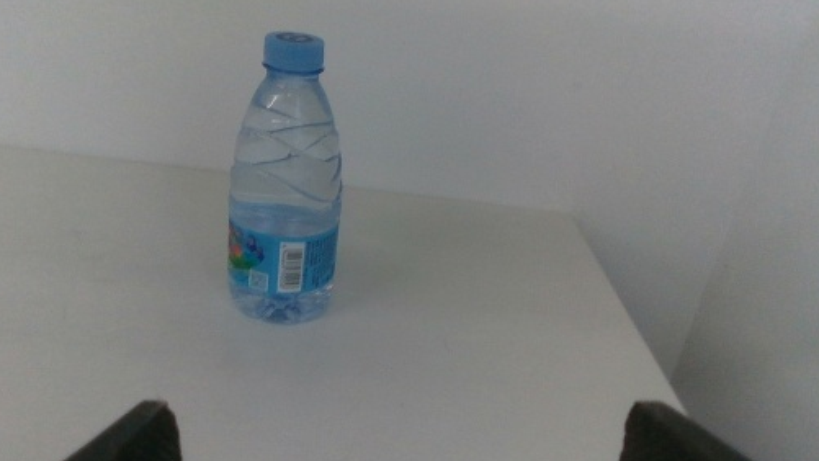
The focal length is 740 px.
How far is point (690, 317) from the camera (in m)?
0.716
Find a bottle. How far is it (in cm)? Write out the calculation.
Pixel: (285, 193)
Opposite edges: (285, 31), (285, 322)
Span in the image = 322 - 31 = 291 px
Physical span ≈ 17.0 cm
Depth = focal length * physical span / span in the image = 740 * 17.0 / 291 = 43.2 cm
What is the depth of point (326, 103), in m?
0.421
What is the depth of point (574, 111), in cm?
62.3
